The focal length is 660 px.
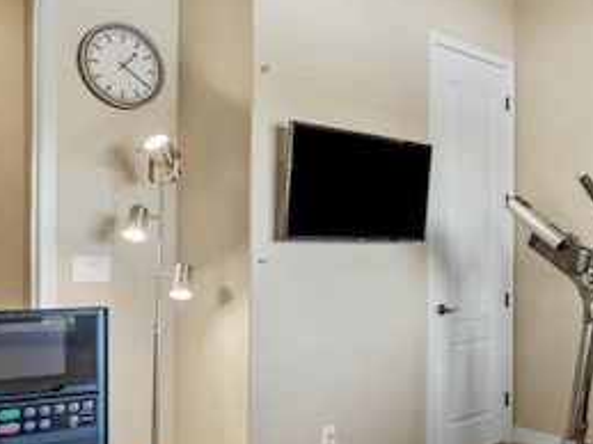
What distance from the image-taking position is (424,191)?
344 centimetres

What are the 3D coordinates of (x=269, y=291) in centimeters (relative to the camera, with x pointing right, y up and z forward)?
(-11, -32, 295)

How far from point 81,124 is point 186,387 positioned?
134 cm

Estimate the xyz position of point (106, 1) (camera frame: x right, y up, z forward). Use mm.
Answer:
(-862, 1027, 3306)

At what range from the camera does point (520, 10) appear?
13.4ft

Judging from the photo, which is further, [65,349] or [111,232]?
[111,232]

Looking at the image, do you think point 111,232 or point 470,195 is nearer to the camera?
point 111,232

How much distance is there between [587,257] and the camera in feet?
8.83

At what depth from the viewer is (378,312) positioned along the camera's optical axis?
3334 millimetres

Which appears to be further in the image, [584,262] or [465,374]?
[465,374]

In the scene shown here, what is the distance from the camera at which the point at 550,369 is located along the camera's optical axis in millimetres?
3801

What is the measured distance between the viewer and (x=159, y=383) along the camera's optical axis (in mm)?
3171

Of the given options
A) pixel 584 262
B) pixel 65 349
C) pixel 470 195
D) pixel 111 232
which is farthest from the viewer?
pixel 470 195

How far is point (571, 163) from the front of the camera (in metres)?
3.74

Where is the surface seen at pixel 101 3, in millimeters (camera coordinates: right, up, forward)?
(-879, 1012, 3294)

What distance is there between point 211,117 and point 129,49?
522mm

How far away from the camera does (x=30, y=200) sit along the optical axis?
3.12 m

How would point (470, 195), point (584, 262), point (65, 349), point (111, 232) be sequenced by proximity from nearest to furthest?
point (65, 349)
point (584, 262)
point (111, 232)
point (470, 195)

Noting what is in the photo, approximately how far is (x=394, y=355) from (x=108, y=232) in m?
1.54

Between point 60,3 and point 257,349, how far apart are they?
1781 mm

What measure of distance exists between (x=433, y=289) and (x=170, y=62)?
182 cm

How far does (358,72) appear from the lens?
3319 millimetres

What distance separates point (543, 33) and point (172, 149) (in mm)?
2385
